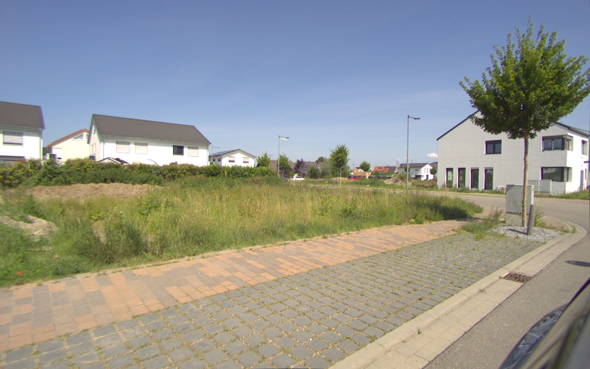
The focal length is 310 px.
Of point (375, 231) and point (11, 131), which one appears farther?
point (11, 131)

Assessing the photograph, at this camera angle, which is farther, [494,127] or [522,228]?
[494,127]

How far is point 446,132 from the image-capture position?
1433 inches

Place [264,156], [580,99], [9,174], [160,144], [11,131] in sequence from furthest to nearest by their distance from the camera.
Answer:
[264,156]
[160,144]
[11,131]
[9,174]
[580,99]

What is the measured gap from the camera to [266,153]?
187 ft

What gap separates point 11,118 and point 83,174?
16379mm

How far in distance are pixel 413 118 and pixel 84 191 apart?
2641 cm

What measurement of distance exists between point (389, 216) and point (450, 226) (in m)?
1.81

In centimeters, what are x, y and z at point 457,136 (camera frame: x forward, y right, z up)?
(3534, 1931, 496)

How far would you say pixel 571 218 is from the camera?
13202mm

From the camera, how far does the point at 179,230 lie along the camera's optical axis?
19.6 ft

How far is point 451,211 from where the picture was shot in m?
11.7

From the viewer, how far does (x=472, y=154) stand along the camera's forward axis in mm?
34029

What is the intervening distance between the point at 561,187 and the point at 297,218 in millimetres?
31402

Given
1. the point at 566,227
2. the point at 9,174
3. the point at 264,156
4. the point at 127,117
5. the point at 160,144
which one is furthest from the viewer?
the point at 264,156

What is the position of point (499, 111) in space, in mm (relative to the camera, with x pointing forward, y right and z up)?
(9384, 6422, 2062)

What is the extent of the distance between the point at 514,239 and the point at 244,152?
237ft

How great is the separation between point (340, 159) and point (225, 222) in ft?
111

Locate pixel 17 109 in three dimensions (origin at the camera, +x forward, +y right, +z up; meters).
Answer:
(35.58, -31.91, 7.99)

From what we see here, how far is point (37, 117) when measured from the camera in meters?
35.6

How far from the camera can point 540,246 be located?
7.15 m

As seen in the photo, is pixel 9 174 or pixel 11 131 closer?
pixel 9 174

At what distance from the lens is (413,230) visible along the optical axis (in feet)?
28.2
